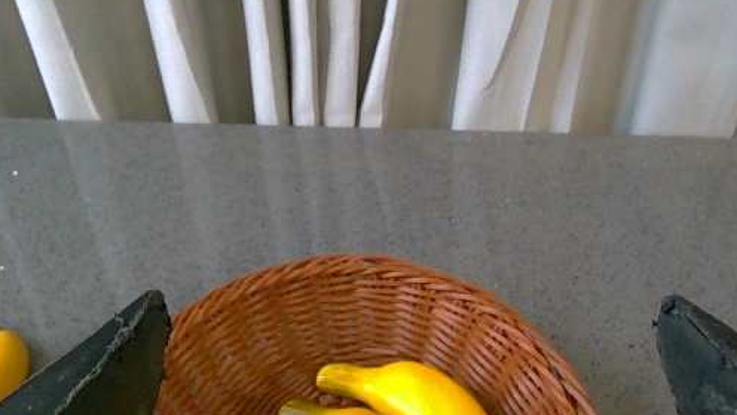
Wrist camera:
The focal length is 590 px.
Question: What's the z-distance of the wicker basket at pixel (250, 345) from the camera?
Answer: Its depth is about 33.9 cm.

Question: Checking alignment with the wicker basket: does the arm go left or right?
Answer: The wicker basket? left.

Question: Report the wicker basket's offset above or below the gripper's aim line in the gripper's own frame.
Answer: Approximately 18.4 cm down.

